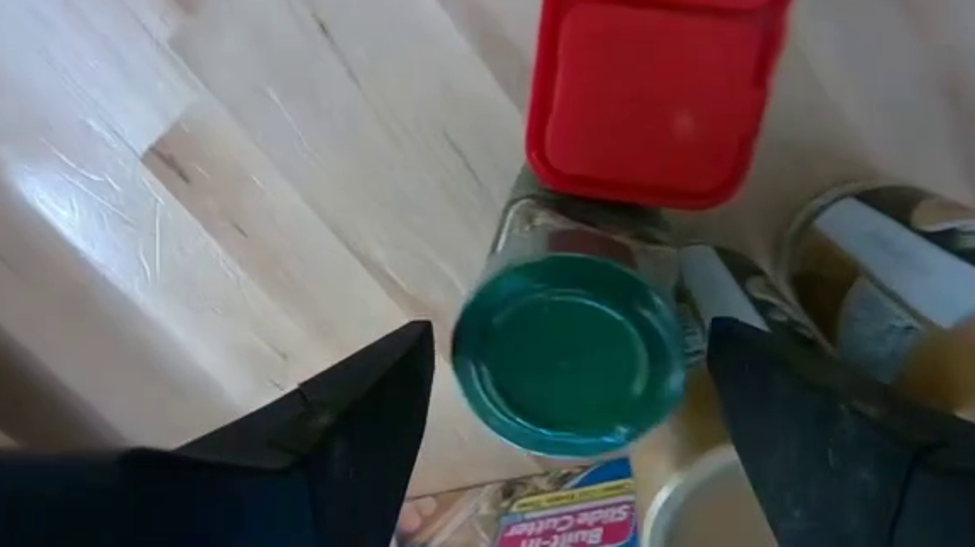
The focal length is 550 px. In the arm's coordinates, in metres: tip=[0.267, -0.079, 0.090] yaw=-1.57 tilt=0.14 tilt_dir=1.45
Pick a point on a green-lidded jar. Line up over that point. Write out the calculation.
Green-lidded jar: pixel (568, 357)
Going straight down, the gripper lands at: (576, 341)
Gap right in the picture ≈ -0.001 m
Gap up in the picture ≈ 0.004 m
Picture right, in the arm's axes = (cos(yaw), sin(yaw)) = (cos(-1.57), sin(-1.57)) = (0.001, -1.000)
Picture up, in the arm's axes = (-sin(yaw), cos(yaw)) = (1.000, 0.001)
Move = gap right × picture right + gap up × picture up = -0.001 × (0.001, -1.000) + 0.004 × (1.000, 0.001) = (0.004, 0.001) m
New position = tip + move = (0.267, -0.079) + (0.004, 0.001) = (0.271, -0.078) m
Distance to move = √(0.004² + 0.001²) = 0.004 m
Lined up before moving (within 0.02 m)? 0.004 < 0.02, so yes
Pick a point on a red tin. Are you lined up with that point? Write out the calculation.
Red tin: pixel (666, 62)
Going straight down, the gripper lands at: (576, 341)
Gap right in the picture ≈ 0.015 m
Gap up in the picture ≈ 0.053 m
Picture right, in the arm's axes = (cos(yaw), sin(yaw)) = (cos(-1.57), sin(-1.57)) = (0.001, -1.000)
Picture up, in the arm's axes = (-sin(yaw), cos(yaw)) = (1.000, 0.001)
Move = gap right × picture right + gap up × picture up = 0.015 × (0.001, -1.000) + 0.053 × (1.000, 0.001) = (0.053, -0.015) m
New position = tip + move = (0.267, -0.079) + (0.053, -0.015) = (0.320, -0.094) m
Distance to move = √(0.053² + (-0.015)²) = 0.055 m
Lined up (within 0.02 m)? 0.055 ≥ 0.02, so no
